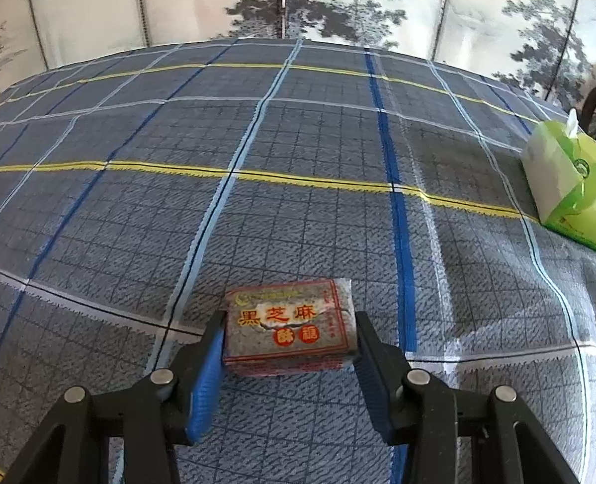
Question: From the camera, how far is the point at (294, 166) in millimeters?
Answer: Around 196 mm.

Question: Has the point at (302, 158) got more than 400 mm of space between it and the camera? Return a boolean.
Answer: false

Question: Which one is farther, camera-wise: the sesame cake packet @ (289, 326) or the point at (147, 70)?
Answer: The point at (147, 70) is the farther one.

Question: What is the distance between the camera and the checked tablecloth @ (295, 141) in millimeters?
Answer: 214 mm from the camera.

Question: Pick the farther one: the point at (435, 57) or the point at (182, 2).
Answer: I think the point at (435, 57).

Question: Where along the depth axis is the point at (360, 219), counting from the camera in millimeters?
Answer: It's about 167 mm away.

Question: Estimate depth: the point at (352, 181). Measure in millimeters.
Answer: The point at (352, 181) sits about 188 mm away.

